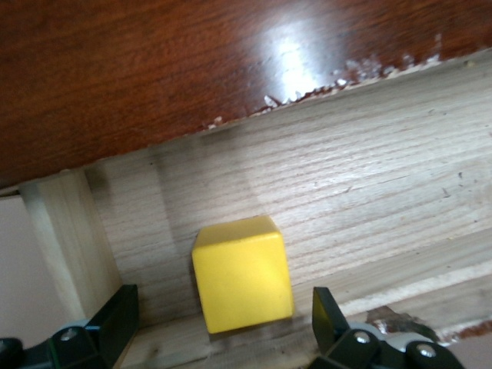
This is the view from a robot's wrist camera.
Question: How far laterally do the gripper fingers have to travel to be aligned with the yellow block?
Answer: Estimate: 0.007 metres to the right.

